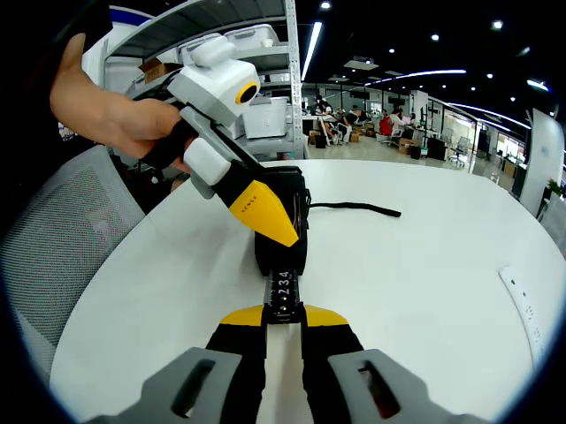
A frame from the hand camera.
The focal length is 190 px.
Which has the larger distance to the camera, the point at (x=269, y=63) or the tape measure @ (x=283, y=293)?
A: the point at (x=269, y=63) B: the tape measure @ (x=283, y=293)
A
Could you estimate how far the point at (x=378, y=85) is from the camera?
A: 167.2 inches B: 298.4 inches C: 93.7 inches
A
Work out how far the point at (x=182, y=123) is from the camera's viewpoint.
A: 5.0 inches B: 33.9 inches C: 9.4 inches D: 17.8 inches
A
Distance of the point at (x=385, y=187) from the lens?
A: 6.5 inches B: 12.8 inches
B
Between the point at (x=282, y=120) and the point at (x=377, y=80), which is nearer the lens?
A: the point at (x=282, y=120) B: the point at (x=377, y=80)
A
